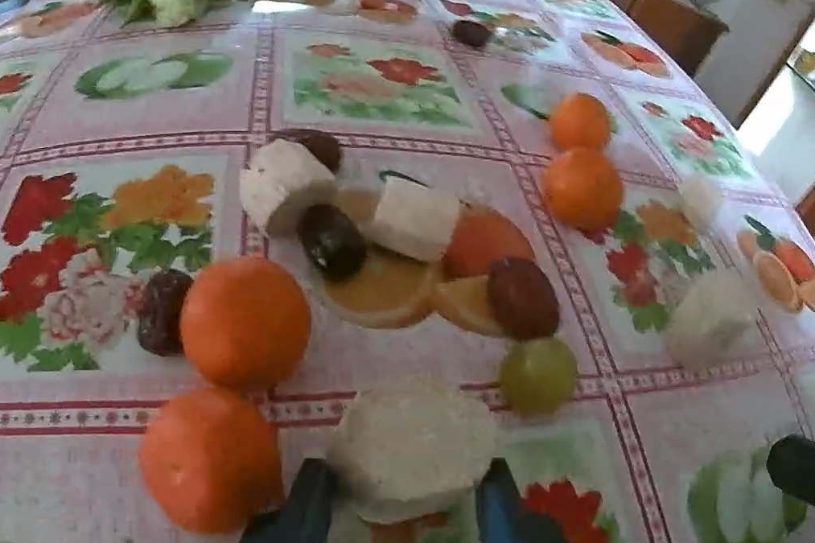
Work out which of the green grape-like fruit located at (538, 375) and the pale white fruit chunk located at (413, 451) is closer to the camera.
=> That's the pale white fruit chunk.
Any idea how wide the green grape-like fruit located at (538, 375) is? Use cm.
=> Around 2.5 cm, I'd say.
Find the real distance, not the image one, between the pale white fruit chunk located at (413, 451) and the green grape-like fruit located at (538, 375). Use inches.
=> I'd say 2.0 in.
